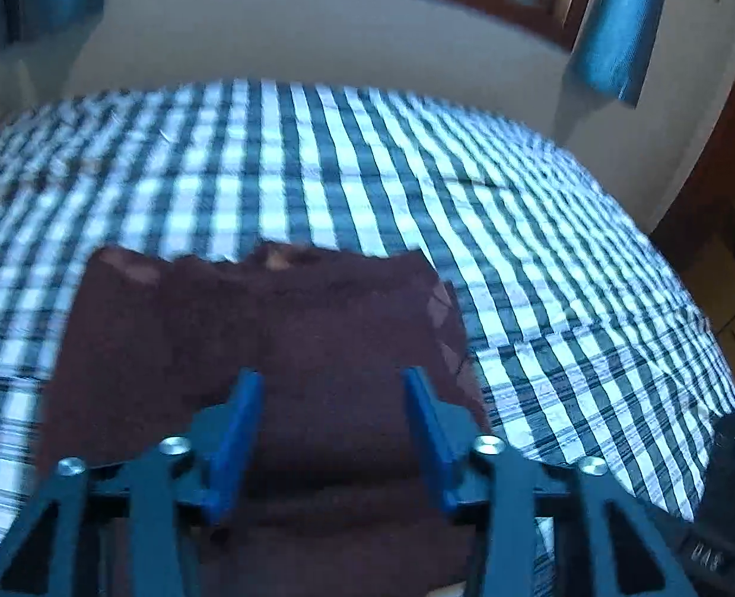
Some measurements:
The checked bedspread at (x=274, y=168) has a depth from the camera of 14.7 inches.
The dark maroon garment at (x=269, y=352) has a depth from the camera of 8.9 inches.
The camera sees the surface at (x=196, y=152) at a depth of 14.4 inches.
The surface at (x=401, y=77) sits 28.4 inches from the camera.
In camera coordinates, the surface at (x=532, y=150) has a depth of 24.3 inches.
